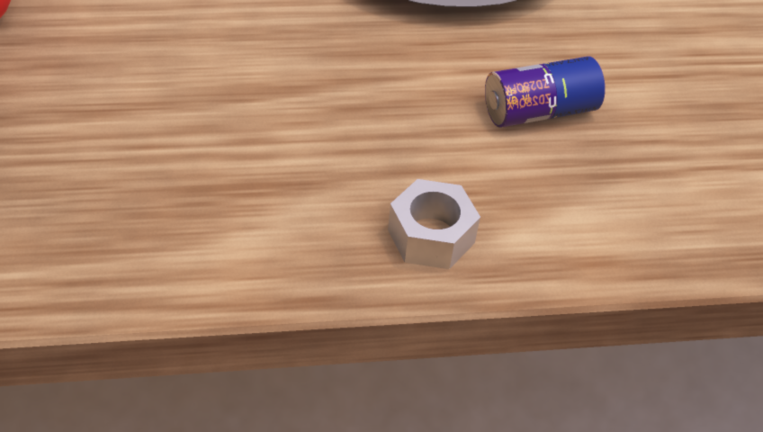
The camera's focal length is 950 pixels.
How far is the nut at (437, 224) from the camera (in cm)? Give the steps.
True size ≈ 3.6 cm
Endpoints: (388, 217), (476, 230)
Size in the image = √((476 - 388)² + (230 - 217)²) = 89 px
Distance from the camera = focal length × true size / size in the image = 950 × 3.6 / 89 = 38.4 cm
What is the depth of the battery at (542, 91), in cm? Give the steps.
True size ≈ 5.5 cm
Endpoints: (486, 101), (603, 81)
Size in the image = √((603 - 486)² + (101 - 81)²) = 119 px
Distance from the camera = focal length × true size / size in the image = 950 × 5.5 / 119 = 43.9 cm
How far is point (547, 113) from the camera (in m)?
0.437
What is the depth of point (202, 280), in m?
0.376
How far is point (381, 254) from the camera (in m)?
0.391
